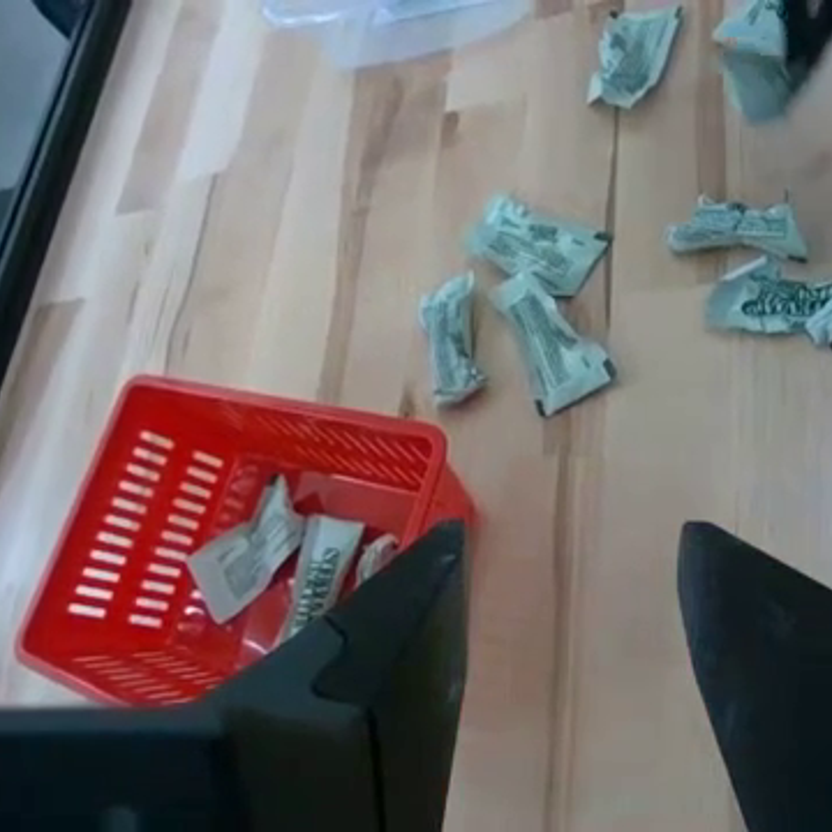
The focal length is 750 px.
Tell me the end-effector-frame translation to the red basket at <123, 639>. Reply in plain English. The hand-frame displacement from the fingertips to the red basket at <123, 639> is 163mm left, 125mm down and 150mm forward.
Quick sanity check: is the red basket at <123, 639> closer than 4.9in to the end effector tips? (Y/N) N
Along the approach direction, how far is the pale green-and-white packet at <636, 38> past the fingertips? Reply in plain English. Ignoring sideways offset, the pale green-and-white packet at <636, 38> is ahead of the fingertips along the gripper's axis by 260mm.
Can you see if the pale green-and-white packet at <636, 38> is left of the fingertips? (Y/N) N
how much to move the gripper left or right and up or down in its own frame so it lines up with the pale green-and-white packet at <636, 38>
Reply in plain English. To center the pale green-and-white packet at <636, 38> on the tool axis, the gripper moves 44mm right and 101mm up.
